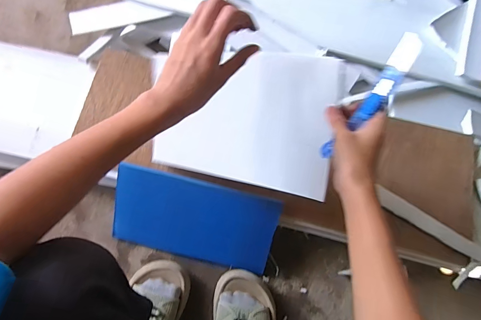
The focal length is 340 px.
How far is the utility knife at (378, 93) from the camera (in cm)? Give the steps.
Edge pixels: (418, 36), (328, 158)
True span across the view ≈ 18.5 cm
Span in pixels = √((418 − 328)² + (158 − 36)²) = 152 px
Depth = focal length × true span / span in pixels = 340 × 18.5 / 152 = 41.4 cm
